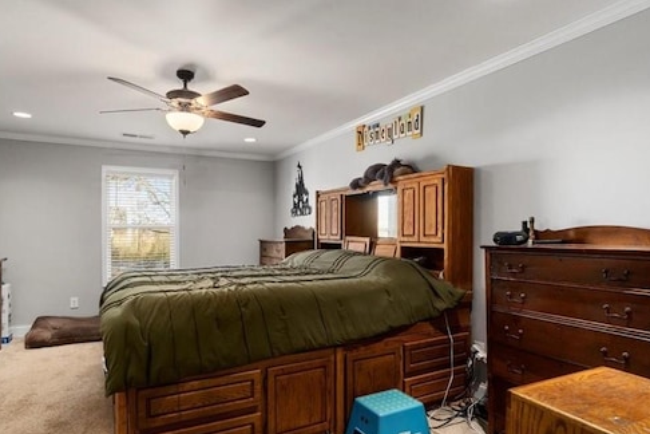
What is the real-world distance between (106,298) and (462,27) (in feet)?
9.55

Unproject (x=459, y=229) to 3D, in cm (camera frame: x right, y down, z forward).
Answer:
(101, 10, 308)

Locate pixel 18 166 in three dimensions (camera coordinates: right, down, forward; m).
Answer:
(-3.87, -0.63, 4.67)

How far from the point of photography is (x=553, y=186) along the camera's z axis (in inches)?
105

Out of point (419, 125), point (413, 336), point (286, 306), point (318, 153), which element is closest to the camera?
point (286, 306)

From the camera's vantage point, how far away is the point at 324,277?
2942 mm

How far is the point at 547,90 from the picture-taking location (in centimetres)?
272

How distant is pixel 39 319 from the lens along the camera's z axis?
453 centimetres

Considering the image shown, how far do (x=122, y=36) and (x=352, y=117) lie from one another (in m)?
2.47

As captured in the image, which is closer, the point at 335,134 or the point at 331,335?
the point at 331,335

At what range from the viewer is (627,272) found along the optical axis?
190 cm

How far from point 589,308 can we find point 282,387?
5.44ft

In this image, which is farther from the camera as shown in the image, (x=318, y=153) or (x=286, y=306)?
(x=318, y=153)

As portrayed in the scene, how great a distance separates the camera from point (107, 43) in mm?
2481

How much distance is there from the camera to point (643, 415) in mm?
891

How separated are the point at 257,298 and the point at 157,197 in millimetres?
3968

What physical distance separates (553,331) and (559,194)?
3.02 ft

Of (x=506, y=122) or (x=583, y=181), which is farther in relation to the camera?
(x=506, y=122)

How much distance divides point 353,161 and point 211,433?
10.5 feet

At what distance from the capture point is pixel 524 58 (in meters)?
2.84

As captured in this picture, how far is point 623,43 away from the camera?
2.37 metres

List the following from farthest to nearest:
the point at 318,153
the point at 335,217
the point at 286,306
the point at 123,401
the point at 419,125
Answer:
the point at 318,153
the point at 335,217
the point at 419,125
the point at 286,306
the point at 123,401

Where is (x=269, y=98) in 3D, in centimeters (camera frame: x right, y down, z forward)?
(-53, -109, 364)
